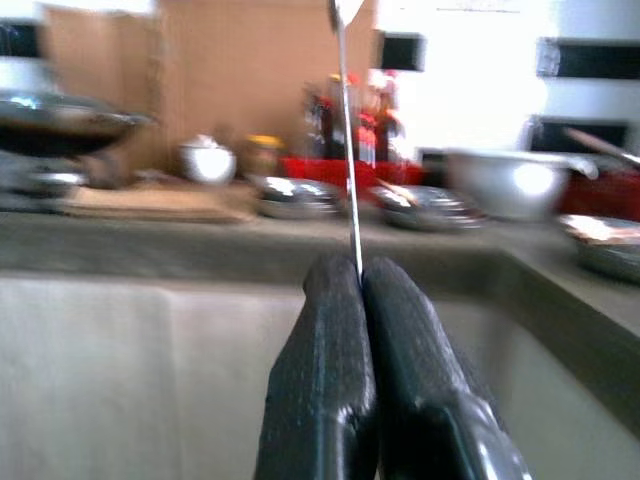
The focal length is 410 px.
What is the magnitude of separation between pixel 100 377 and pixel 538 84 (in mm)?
1139

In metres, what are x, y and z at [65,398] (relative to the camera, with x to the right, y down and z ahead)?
(-0.406, 0.260, 0.649)

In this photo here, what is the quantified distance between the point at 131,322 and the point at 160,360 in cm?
7.3

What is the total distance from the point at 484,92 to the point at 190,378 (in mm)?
938

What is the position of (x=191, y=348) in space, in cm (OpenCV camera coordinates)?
(-19.2, 16.9, 60.8)

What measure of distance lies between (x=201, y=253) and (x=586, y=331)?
1.494 feet

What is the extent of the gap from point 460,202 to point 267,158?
511 millimetres

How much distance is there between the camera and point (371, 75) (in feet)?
3.337

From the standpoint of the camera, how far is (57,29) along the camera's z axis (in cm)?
96.6

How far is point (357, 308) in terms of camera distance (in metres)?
0.071

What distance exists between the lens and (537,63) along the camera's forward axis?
100.3 cm

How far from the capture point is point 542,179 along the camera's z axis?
712mm

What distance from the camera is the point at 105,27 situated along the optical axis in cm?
99.0

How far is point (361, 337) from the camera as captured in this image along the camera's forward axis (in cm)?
6.5

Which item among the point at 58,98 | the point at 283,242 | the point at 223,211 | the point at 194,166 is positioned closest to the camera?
the point at 283,242

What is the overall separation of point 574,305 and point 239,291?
15.95 inches

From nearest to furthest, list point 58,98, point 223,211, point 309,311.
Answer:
point 309,311 < point 223,211 < point 58,98

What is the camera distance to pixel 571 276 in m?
0.426

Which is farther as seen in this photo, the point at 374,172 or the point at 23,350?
the point at 374,172

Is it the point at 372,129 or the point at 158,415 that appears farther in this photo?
the point at 372,129

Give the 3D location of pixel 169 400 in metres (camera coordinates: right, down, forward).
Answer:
(-0.235, 0.258, 0.635)

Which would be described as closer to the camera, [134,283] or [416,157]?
[134,283]

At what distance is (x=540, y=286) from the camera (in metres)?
0.427
